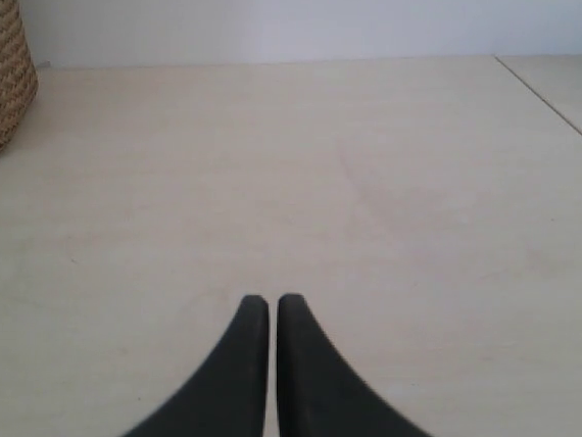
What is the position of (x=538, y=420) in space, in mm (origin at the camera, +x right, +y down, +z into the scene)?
(136, 111, 289)

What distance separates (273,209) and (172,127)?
185 millimetres

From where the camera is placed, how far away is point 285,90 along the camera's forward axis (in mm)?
627

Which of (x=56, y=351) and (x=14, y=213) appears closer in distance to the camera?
(x=56, y=351)

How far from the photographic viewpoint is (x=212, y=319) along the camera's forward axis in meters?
0.34

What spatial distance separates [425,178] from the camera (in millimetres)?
476

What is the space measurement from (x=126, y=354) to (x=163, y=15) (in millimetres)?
475

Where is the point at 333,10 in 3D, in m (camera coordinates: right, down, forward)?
(0.056, -0.276, 0.661)

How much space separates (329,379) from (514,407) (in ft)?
0.84

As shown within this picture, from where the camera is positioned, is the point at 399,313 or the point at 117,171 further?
the point at 117,171

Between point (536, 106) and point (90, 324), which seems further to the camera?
point (536, 106)

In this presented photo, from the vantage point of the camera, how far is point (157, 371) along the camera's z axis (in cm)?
30.5

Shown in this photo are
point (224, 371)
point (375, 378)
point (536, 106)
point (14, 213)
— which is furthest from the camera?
point (536, 106)

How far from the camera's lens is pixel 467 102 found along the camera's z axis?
608mm

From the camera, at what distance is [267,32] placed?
0.67 metres

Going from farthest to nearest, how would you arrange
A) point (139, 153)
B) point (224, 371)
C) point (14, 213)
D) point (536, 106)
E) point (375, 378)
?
point (536, 106)
point (139, 153)
point (14, 213)
point (375, 378)
point (224, 371)

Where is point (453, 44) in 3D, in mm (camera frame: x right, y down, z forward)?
(231, -248, 716)

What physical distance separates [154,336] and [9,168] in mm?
263

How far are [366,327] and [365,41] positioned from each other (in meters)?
0.48

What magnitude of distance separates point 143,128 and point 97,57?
0.19 metres

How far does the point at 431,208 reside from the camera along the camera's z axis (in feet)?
1.44

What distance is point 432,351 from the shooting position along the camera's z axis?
32.2 centimetres

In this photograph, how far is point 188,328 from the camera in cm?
33.1
